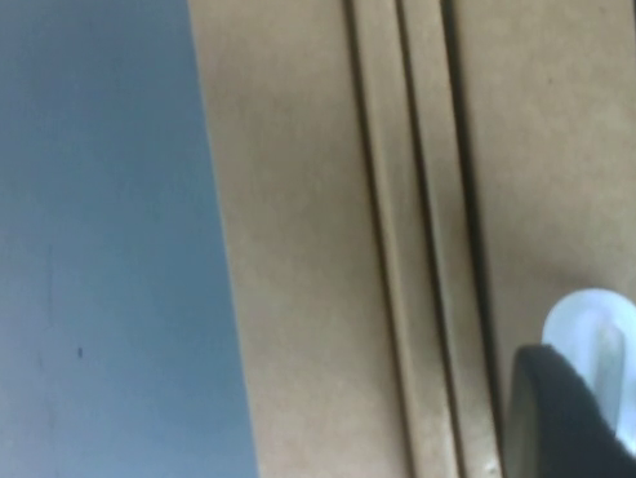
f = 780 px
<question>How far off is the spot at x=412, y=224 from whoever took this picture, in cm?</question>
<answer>around 13.0 cm</answer>
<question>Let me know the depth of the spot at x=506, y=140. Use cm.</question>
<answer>around 12.6 cm</answer>
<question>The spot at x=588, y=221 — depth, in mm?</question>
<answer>around 125 mm</answer>
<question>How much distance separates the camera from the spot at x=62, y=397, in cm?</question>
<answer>around 14.8 cm</answer>
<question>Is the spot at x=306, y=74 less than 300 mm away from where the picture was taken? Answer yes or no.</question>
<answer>yes</answer>
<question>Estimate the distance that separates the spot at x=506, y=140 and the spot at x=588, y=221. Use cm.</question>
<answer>around 1.9 cm</answer>
